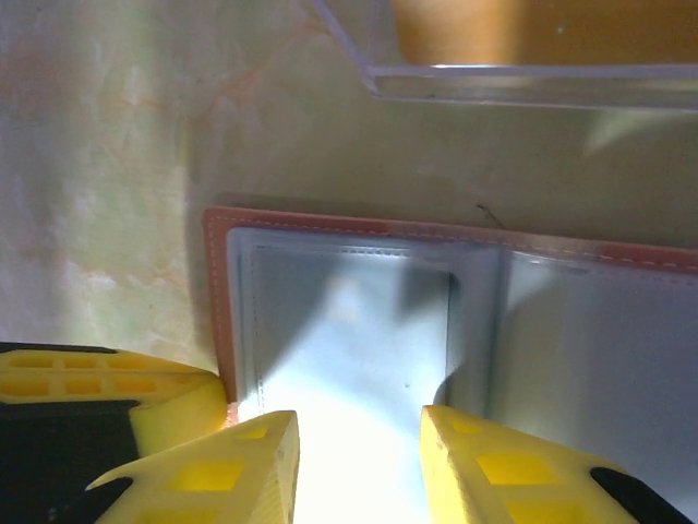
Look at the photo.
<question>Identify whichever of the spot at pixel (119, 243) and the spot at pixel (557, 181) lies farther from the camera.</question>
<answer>spot at pixel (119, 243)</answer>
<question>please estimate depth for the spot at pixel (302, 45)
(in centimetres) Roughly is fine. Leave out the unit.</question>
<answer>10</answer>
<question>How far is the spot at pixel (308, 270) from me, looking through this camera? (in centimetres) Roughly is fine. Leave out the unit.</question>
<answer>10</answer>
